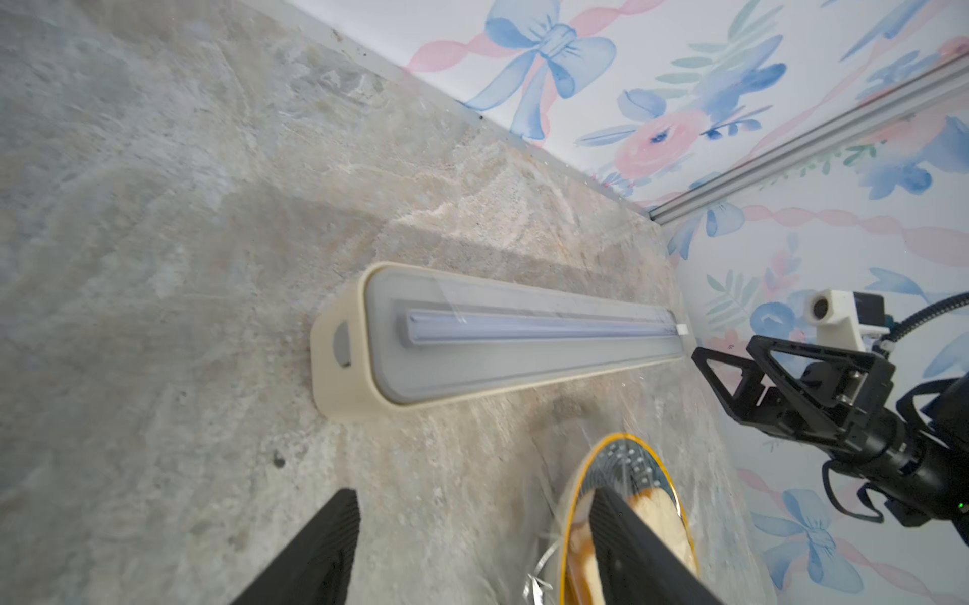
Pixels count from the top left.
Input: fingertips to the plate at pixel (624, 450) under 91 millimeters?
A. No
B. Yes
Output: A
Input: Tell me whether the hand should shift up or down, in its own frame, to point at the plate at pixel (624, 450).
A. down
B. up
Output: A
